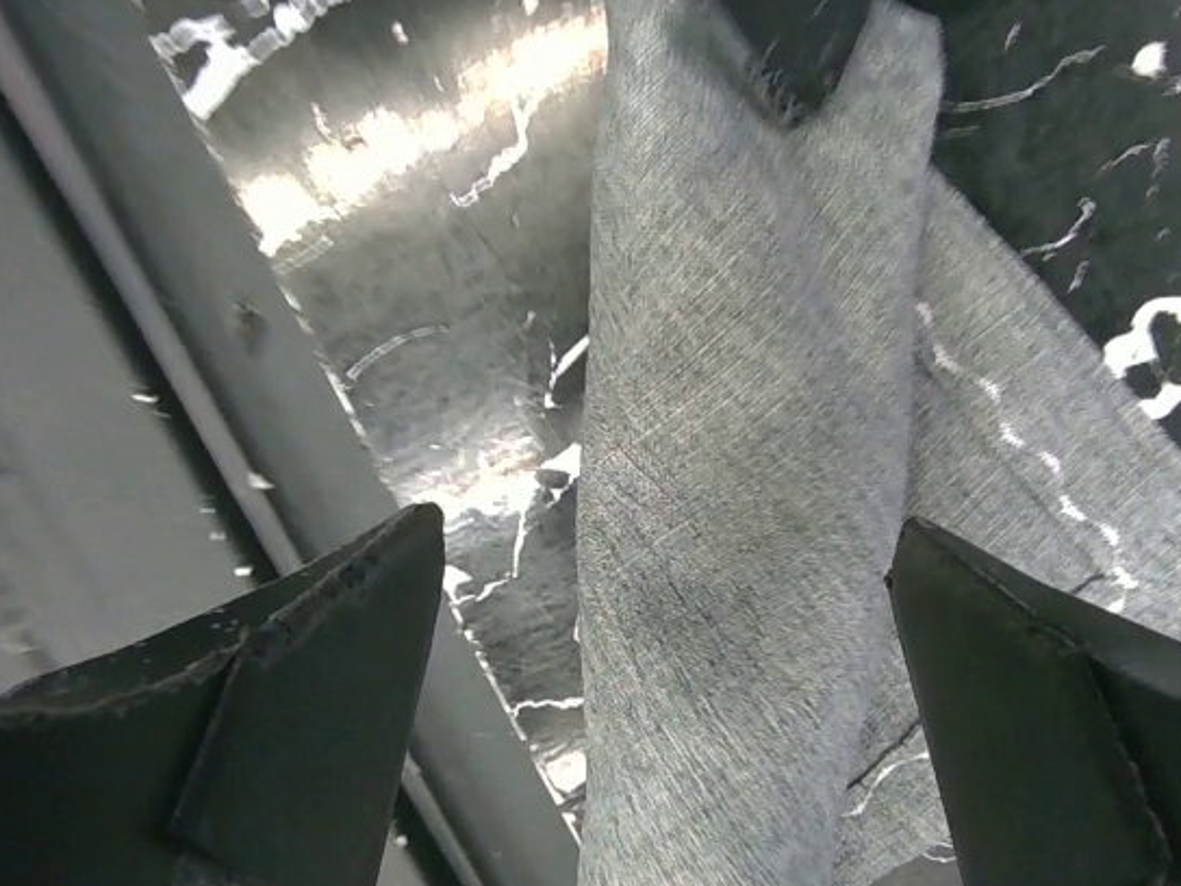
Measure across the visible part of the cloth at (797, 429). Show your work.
Physical size ~ 13.1 cm
Edge pixels: (585, 429), (1158, 429)
Size in the image = 1158 - 585 = 573 px
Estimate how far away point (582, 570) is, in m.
0.186
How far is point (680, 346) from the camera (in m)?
0.168
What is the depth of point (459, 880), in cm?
23.2
